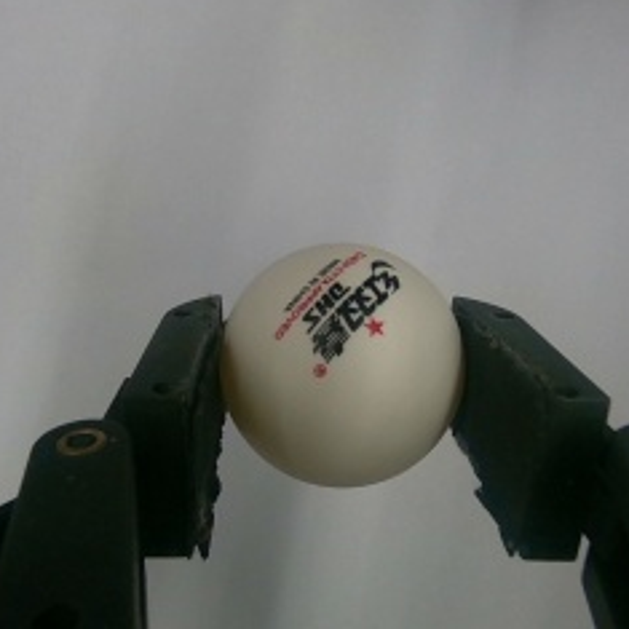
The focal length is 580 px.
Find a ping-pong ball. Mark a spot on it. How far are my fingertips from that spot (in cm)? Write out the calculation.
Where the fingertips would meet: at (336, 346), depth ≈ 11.4 cm
Ping-pong ball: at (343, 354), depth ≈ 7.3 cm
Forward = object depth − fingertip depth = 7.3 − 11.4 = -4.1 cm
Right of the fingertips ≈ -0.2 cm
Down from the fingertips ≈ -0.2 cm
Total distance = √(forward² + right² + down²) = √((-4.1)² + (-0.2)² + (-0.2)²) = 4.1 cm
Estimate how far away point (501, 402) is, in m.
0.075
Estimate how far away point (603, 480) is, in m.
0.064
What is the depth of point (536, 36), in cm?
21.4
